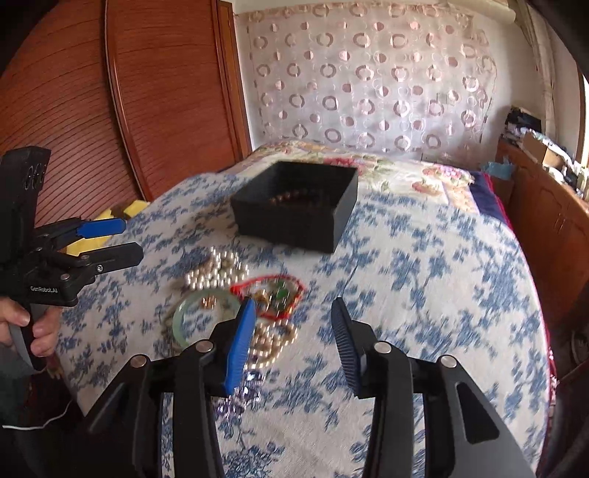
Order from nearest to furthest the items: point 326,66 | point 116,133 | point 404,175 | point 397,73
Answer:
point 116,133 → point 404,175 → point 397,73 → point 326,66

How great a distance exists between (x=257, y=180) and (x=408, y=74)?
6.378 ft

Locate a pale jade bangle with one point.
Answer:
(177, 320)

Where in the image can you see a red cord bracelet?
[272, 298]

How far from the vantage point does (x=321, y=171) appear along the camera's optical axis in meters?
0.321

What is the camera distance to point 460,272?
0.206m

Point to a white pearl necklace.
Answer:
(217, 274)

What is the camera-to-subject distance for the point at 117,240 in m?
0.330

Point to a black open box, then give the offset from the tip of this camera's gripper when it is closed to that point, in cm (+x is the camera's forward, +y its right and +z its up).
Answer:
[294,224], offset (11.3, 0.0, 6.2)

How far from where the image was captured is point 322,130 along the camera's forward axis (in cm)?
194.8

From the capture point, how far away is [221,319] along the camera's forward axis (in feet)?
0.654

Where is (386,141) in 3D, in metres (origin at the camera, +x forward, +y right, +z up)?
(1.776, 0.851, 0.975)

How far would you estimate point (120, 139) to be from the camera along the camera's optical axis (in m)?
0.656

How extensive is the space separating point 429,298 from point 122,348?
1.054 feet

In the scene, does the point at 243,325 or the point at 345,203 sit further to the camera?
the point at 345,203

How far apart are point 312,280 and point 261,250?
78 millimetres

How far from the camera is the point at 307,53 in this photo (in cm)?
146.6

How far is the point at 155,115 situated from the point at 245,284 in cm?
100.3

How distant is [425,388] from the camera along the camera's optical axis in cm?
6.1

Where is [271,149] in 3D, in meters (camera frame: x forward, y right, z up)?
(1.351, -0.141, 0.633)

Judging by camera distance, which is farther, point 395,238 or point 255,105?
point 255,105
